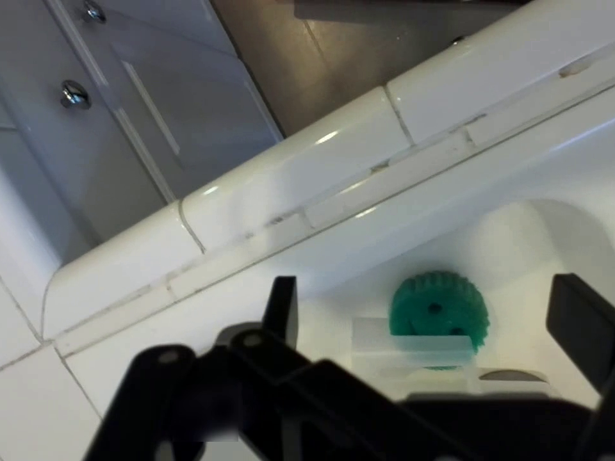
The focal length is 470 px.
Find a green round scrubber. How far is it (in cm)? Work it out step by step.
Pixel: (439, 306)
Endpoints: (393, 297), (487, 317)
Size in the image = √((487 - 393)² + (317 - 297)²) = 96 px
True size ≈ 9.3 cm
Distance from the camera = focal length × true size / size in the image = 470 × 9.3 / 96 = 45.5 cm
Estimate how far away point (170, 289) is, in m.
0.334
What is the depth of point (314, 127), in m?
0.287
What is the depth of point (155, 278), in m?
0.333
